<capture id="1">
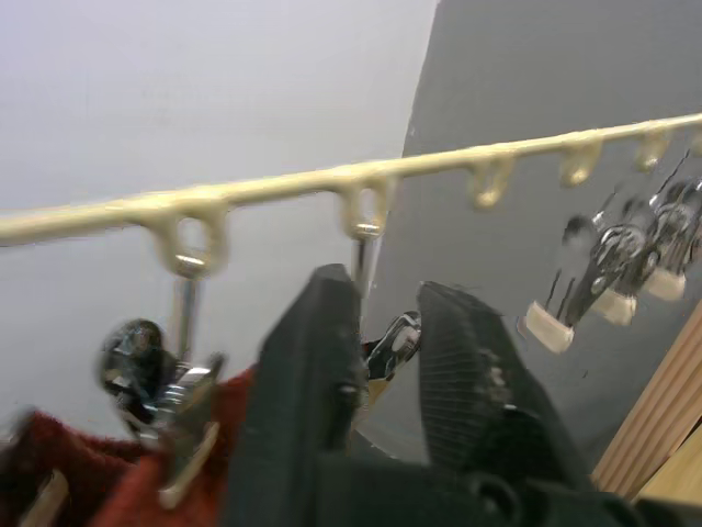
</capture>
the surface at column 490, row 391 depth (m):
0.07
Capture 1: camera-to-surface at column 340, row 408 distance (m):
0.07
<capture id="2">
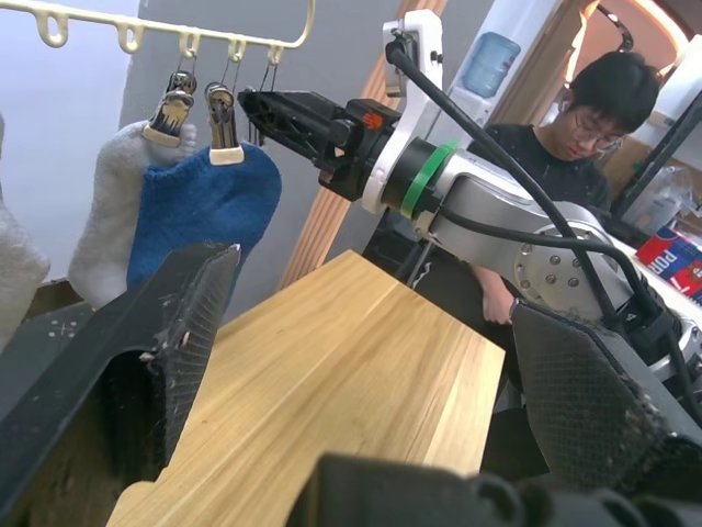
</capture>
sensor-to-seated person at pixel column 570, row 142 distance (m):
0.93
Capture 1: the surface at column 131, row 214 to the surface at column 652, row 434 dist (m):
0.58
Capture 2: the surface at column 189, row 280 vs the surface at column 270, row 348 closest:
surface at column 189, row 280
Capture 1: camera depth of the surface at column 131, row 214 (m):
0.10
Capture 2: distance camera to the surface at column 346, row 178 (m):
0.28
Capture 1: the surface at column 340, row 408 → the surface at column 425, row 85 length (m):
0.94
